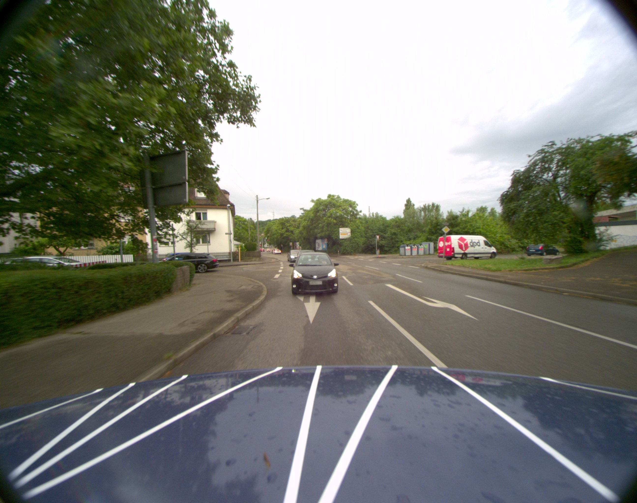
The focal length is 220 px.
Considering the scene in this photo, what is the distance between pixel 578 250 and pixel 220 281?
20896 mm

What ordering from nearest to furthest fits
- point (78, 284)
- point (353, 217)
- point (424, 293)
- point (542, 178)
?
point (78, 284)
point (424, 293)
point (542, 178)
point (353, 217)

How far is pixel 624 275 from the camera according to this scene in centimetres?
888

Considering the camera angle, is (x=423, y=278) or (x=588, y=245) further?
(x=588, y=245)

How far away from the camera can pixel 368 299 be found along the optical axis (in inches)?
294

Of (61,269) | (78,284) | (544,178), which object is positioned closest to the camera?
(78,284)

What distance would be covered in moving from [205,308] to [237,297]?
5.15 feet

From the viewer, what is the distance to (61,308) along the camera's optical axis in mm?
3904

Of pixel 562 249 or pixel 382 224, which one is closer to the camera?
pixel 562 249

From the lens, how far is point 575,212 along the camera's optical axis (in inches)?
528

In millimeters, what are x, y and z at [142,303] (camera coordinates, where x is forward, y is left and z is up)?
(5928, 4704, -1323)

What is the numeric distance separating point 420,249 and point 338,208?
15.2m

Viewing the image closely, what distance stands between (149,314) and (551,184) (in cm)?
2163

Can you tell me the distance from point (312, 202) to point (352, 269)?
28.3m

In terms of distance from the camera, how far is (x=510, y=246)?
35738mm

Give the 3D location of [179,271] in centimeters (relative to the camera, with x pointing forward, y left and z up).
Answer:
(877, 550, -67)

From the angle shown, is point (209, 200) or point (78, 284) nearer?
point (78, 284)

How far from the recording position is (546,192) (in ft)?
43.0

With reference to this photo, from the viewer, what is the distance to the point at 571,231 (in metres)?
13.8

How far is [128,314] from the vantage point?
220 inches

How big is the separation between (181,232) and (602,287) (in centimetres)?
3243

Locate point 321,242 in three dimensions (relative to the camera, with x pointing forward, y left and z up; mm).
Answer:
(51176, -404, 2742)

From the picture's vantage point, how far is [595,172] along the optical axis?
705cm
